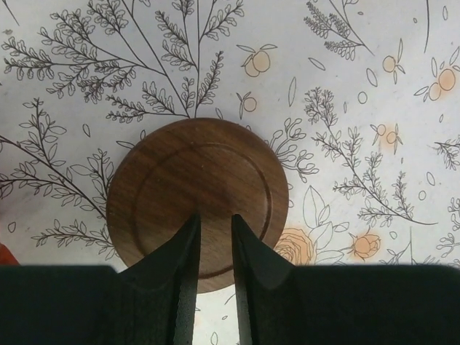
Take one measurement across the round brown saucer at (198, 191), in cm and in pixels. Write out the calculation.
Actual size ≈ 8.9 cm
Edge pixels: (116, 170), (282, 231)
Size in pixels = √((282 − 116)² + (231 − 170)²) = 177 px
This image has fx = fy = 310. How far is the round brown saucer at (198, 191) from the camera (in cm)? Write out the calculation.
Depth = focal length × actual size / size in pixels = 310 × 8.9 / 177 = 15.6 cm
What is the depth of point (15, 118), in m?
0.127
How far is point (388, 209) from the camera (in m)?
0.190
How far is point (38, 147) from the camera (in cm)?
13.2
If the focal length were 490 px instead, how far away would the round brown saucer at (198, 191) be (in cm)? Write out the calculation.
Depth = focal length × actual size / size in pixels = 490 × 8.9 / 177 = 24.6 cm
